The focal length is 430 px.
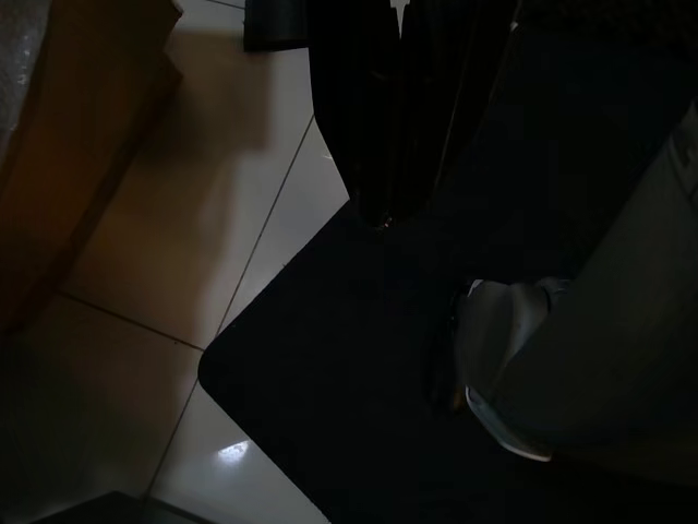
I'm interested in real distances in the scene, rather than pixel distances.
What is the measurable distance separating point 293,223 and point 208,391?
11.48 inches

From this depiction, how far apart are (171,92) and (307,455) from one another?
0.701 meters

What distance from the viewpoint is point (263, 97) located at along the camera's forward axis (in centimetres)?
81.0

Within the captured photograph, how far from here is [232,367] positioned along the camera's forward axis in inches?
25.38

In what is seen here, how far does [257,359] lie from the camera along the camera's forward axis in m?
0.642

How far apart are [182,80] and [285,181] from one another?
32.0 centimetres

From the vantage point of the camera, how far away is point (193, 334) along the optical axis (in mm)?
676

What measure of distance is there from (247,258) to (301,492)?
14.19 inches

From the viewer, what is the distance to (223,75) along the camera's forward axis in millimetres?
831

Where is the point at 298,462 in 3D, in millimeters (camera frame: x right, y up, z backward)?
(-71, -265, -596)

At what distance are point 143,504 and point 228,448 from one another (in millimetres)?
144

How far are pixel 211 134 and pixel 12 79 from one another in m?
0.419

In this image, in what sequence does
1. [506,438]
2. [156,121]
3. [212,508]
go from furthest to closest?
[156,121], [212,508], [506,438]

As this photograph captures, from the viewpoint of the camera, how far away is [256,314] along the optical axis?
0.664 metres

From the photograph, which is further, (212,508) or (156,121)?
(156,121)

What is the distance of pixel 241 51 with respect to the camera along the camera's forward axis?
83.7 centimetres

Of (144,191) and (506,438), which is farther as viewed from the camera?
(144,191)

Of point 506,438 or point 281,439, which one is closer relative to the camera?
point 506,438

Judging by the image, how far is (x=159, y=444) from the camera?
24.93 inches

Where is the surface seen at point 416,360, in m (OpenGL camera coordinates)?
(0.094, -0.128, -0.612)

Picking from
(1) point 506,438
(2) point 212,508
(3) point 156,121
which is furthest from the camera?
(3) point 156,121

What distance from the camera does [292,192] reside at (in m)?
0.734

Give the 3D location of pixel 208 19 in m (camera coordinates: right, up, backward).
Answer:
(-0.283, 0.504, -0.858)
